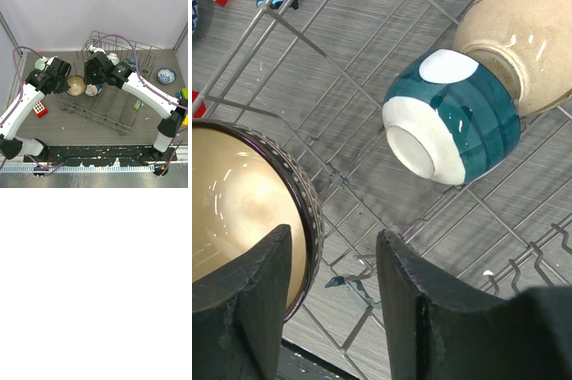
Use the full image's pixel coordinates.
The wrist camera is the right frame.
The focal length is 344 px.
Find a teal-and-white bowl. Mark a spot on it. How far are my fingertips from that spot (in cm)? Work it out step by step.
Where the fingertips would meet: pixel (332, 236), depth ≈ 14.9 cm
Teal-and-white bowl: pixel (451, 115), depth ≈ 23.9 cm
Ahead = object depth - fingertip depth = 23.9 - 14.9 = 9.0 cm
Right of the fingertips ≈ 8.2 cm
Down from the fingertips ≈ -7.4 cm
Straight-line distance = √(ahead² + right² + down²) = √(9.0² + 8.2² + (-7.4)²) = 14.2 cm
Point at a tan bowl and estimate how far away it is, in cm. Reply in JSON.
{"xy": [546, 44], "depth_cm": 23.2}
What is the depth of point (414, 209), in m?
0.39
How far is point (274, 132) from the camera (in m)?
0.44
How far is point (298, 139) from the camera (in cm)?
42.6
